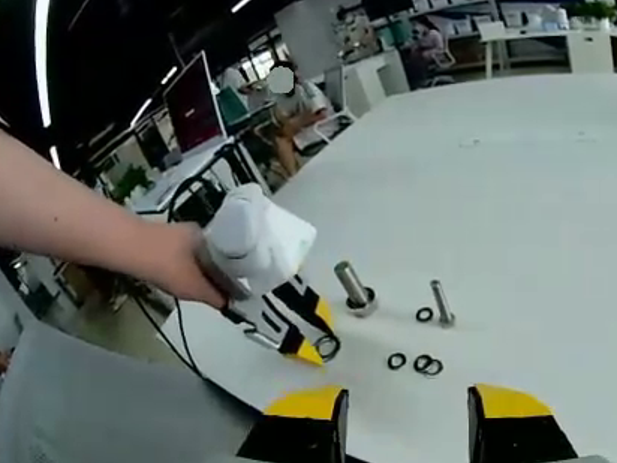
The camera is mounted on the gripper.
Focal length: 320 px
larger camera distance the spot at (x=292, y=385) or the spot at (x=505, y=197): The spot at (x=505, y=197)
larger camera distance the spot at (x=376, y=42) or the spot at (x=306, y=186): The spot at (x=376, y=42)
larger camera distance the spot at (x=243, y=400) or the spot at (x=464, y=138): The spot at (x=464, y=138)
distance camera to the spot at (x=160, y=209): 66.9cm
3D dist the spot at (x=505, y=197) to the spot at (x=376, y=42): 484.1cm
